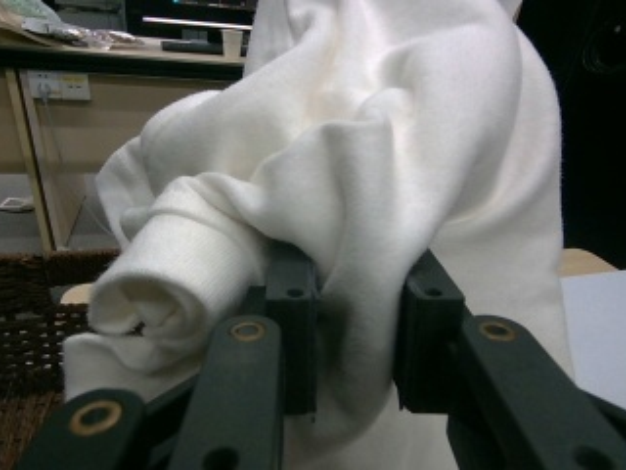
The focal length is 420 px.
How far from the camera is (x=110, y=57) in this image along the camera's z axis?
4.370 ft

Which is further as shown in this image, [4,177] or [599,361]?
[4,177]

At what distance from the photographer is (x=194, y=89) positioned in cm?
149.7

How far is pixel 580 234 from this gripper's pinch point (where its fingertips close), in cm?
150.9

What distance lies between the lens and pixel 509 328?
71mm

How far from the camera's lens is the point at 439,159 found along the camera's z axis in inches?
3.45

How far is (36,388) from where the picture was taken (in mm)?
334

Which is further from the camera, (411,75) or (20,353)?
(20,353)

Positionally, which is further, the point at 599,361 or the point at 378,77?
the point at 599,361

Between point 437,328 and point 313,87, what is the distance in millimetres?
63

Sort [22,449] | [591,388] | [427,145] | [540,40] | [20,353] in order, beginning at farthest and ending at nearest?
[540,40] → [591,388] → [20,353] → [22,449] → [427,145]

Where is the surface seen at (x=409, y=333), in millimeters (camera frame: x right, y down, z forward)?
(18, 18, 79)

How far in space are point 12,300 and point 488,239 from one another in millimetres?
336

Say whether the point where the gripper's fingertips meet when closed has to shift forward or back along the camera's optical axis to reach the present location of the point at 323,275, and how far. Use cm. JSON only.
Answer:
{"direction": "back", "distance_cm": 2.2}

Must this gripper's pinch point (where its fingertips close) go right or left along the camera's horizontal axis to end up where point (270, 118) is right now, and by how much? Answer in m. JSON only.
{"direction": "left", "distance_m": 0.019}

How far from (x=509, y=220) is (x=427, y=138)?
4.0 cm

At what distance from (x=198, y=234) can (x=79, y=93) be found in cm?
156.2

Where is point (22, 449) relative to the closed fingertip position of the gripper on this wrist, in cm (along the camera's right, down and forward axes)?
(-21.3, 14.4, 17.9)

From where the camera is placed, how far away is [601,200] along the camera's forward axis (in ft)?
4.244

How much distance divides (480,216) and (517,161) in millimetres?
19

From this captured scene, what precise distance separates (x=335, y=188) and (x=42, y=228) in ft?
5.878

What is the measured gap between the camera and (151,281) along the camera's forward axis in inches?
3.28

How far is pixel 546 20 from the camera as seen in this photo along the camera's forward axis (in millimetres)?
1269

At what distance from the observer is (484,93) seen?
3.69 inches

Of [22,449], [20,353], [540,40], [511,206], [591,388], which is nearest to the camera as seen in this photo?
[511,206]

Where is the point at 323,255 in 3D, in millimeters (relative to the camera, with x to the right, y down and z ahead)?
(2, 4, 89)

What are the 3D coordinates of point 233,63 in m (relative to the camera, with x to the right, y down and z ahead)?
(-0.269, -0.583, 1.435)
